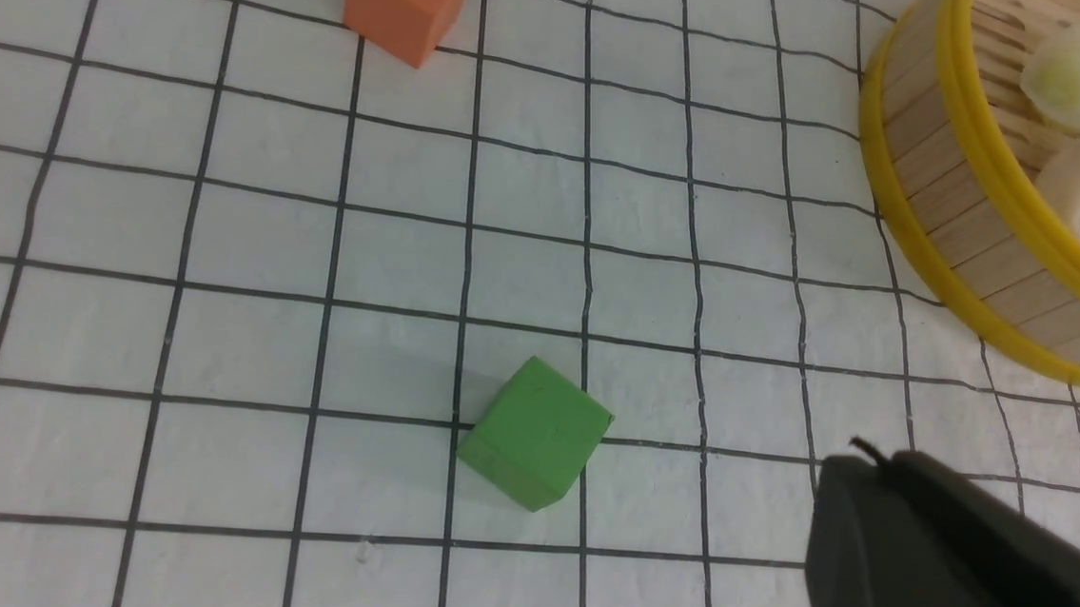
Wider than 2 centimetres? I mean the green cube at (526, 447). yes
